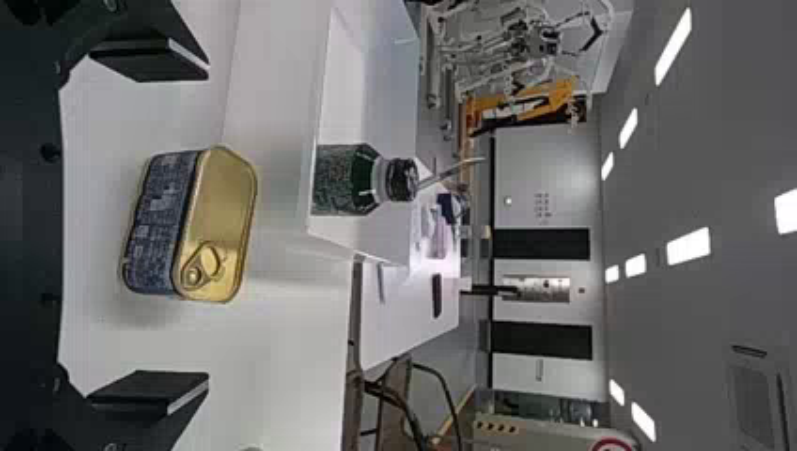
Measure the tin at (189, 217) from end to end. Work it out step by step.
Actual span ≈ 9.1 cm
Opposite edges: (177, 296), (201, 151)
Span in the image = √((201 - 177)² + (296 - 151)²) = 147 px
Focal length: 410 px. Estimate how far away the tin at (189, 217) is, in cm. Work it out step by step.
Distance = focal length · actual span / span in the image = 410 · 9.1 / 147 = 25.4 cm
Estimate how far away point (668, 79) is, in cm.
475.9
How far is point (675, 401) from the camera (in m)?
4.307
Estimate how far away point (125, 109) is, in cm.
25.2
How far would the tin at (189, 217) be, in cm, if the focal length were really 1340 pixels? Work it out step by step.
Distance = focal length · actual span / span in the image = 1340 · 9.1 / 147 = 83.0 cm
